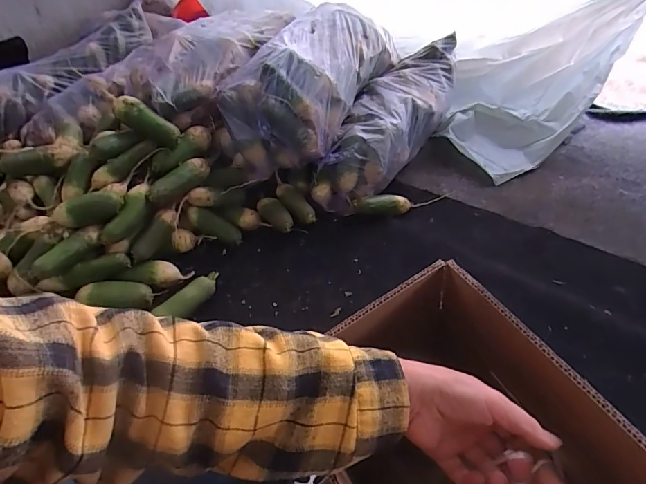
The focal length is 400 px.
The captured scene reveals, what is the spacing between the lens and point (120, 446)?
25.6 centimetres

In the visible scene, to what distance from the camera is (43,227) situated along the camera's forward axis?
0.965m

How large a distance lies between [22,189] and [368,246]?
89.9 cm

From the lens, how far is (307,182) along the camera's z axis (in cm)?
114.2

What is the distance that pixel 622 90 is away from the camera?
68.03 inches

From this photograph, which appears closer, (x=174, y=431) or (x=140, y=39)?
(x=174, y=431)

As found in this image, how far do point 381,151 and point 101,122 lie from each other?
0.921 m

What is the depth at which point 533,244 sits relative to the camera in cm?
103.3

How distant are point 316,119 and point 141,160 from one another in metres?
0.441

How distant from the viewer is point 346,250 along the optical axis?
1.029 metres

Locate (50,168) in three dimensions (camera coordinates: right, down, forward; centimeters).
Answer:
(-71.3, -19.3, 105.6)

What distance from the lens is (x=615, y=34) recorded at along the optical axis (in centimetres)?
133.3

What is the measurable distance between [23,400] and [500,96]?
1651 millimetres

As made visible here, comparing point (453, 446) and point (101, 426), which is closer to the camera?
point (101, 426)

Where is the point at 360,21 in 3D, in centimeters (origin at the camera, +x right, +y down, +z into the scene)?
(11.4, -67.4, 123.1)

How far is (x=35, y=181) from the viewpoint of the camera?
3.466 ft

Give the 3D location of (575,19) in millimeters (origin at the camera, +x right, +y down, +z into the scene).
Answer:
(870, -769, 1396)

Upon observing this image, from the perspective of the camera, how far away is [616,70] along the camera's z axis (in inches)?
70.09

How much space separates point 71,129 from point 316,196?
0.749 m

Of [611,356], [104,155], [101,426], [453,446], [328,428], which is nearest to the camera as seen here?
[101,426]

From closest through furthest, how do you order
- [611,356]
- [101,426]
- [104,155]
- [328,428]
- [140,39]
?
[101,426]
[328,428]
[611,356]
[104,155]
[140,39]

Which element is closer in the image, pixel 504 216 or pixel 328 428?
pixel 328 428

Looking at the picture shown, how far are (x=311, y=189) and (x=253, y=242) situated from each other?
0.734 feet
